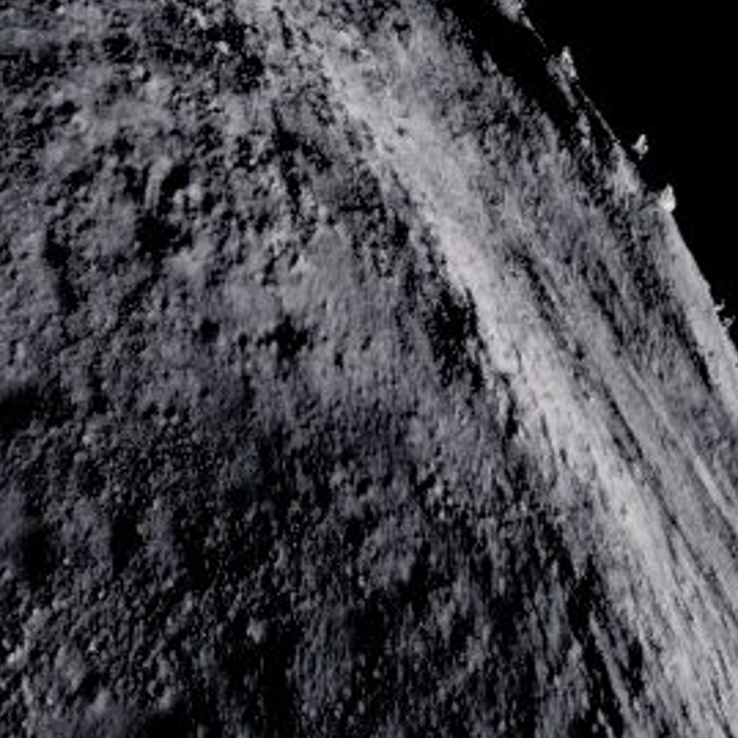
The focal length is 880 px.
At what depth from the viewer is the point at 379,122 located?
36517mm

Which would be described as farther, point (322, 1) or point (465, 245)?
point (322, 1)

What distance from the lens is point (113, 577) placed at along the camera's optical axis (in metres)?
9.75

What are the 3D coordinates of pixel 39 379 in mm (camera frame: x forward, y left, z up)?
(10619, 3970, -135)

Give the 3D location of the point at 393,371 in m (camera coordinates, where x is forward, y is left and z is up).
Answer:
(18.58, -0.54, -0.06)

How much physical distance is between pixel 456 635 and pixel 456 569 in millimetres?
1488

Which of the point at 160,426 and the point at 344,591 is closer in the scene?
the point at 160,426

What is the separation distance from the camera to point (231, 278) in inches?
609

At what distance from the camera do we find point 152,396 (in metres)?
12.0

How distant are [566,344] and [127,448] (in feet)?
113

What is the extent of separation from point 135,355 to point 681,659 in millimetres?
16820

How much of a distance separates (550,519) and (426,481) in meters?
5.37

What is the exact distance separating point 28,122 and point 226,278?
397 cm

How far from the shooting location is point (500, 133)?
6539 centimetres

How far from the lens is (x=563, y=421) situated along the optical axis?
29.3 meters

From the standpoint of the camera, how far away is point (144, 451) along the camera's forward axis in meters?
11.3

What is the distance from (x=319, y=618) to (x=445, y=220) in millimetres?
25221

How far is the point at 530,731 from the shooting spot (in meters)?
14.1

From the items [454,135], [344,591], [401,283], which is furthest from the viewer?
[454,135]

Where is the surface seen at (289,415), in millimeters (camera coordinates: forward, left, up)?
(14317, 1285, -764)

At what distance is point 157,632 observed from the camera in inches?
384

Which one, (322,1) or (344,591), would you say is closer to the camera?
(344,591)

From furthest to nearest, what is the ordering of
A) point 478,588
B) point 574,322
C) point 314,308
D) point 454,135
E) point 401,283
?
point 454,135 → point 574,322 → point 401,283 → point 314,308 → point 478,588
